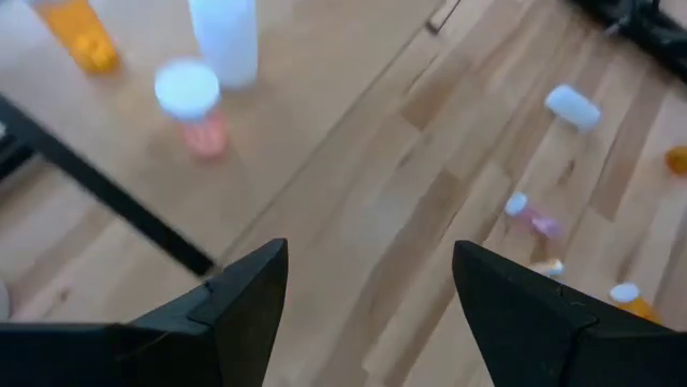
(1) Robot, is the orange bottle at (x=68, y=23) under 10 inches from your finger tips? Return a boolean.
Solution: true
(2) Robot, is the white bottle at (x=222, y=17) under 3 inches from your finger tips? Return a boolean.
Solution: false
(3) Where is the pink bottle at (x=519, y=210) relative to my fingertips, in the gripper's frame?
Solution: 7.4 inches to the right, 3.8 inches down and 10.8 inches forward
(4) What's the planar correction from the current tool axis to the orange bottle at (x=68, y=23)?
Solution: 5.8 inches to the left and 3.1 inches up
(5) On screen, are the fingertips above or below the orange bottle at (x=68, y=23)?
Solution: below
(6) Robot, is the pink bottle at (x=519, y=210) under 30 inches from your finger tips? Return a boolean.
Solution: true
